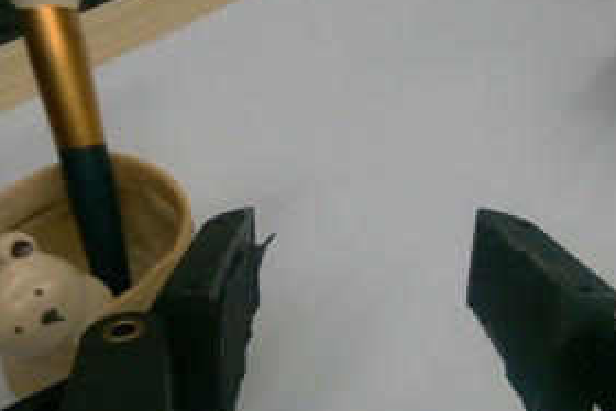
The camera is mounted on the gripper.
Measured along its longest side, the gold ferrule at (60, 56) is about 5 cm.
